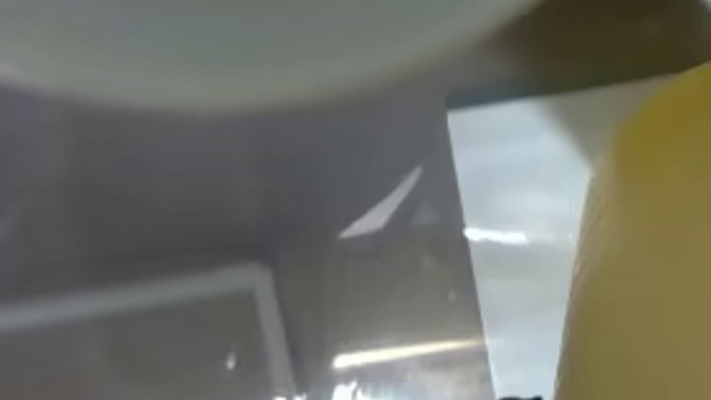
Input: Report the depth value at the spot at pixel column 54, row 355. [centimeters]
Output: About 18.4 cm.
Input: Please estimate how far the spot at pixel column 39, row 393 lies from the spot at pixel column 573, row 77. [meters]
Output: 0.126 m or so.
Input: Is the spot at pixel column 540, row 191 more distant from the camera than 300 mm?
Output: no
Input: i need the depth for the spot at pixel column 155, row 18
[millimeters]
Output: Close to 108 mm.
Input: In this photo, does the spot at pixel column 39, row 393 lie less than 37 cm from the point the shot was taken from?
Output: yes
